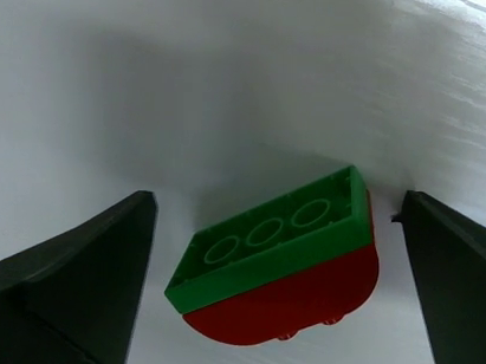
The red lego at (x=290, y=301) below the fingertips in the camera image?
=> Yes.
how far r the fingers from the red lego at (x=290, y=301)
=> 3.1 cm.
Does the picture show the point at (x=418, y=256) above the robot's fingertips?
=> No.
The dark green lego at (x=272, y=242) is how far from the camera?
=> 13.1 cm.
